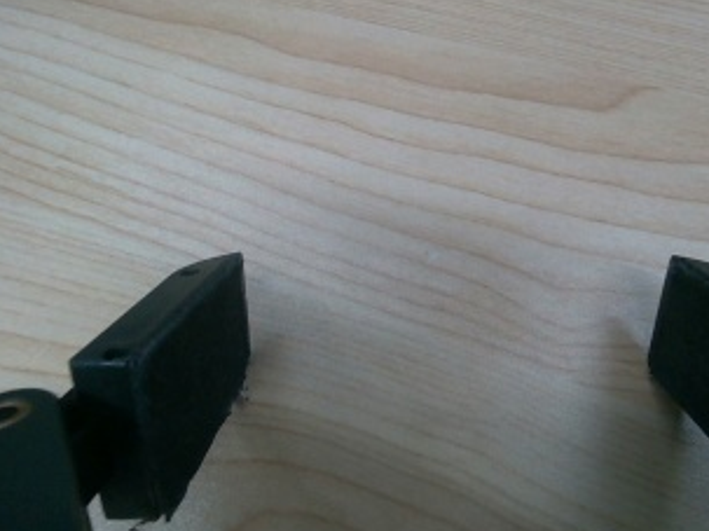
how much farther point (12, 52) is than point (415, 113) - 23 mm.
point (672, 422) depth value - 94 mm.
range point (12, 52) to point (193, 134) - 66 mm.
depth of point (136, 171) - 131 mm.
